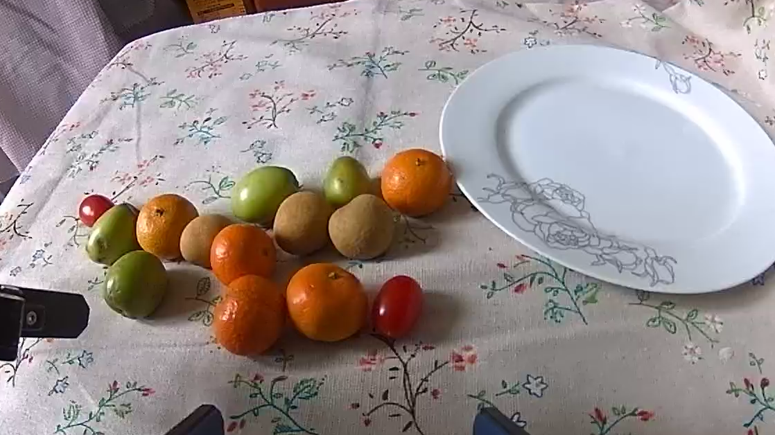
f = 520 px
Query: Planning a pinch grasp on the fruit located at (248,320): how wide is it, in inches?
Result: Around 1.1in, I'd say.
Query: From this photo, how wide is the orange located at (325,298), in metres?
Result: 0.031m
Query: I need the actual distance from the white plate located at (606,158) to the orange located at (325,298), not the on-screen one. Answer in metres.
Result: It comes to 0.172m.
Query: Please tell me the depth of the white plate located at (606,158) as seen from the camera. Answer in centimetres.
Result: It's roughly 24.5cm from the lens.
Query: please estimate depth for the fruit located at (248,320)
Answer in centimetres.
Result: About 19.6cm from the camera.
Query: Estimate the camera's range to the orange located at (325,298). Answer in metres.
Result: I'd say 0.196m.
